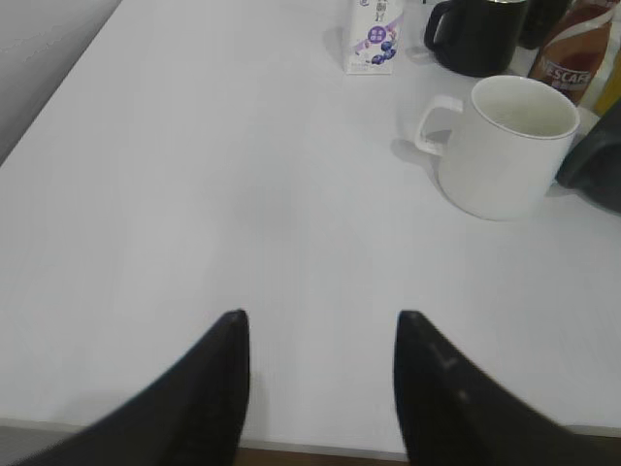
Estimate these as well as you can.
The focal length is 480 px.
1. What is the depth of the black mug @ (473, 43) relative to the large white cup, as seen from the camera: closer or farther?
farther
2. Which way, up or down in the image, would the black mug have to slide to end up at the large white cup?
down
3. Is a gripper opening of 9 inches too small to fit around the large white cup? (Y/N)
N
